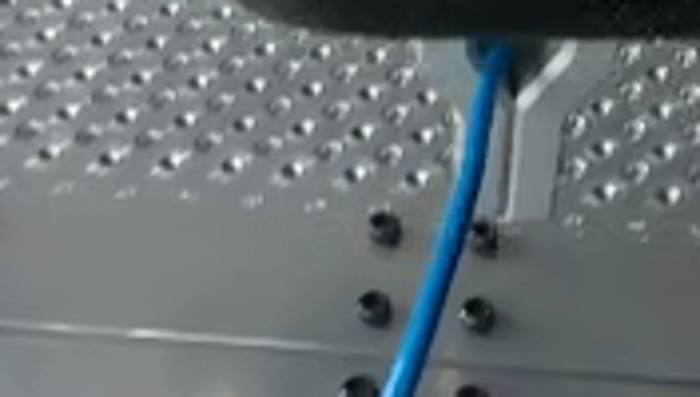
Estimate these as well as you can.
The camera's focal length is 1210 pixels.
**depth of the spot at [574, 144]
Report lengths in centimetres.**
That's 39.5 cm.

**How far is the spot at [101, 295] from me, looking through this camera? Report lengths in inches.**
Roughly 14.0 in.

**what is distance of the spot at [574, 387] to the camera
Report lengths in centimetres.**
Looks like 32.8 cm.

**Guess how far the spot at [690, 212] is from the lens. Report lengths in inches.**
Close to 14.6 in.

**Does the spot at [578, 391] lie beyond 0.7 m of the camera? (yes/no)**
no

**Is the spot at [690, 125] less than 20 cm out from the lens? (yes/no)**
no

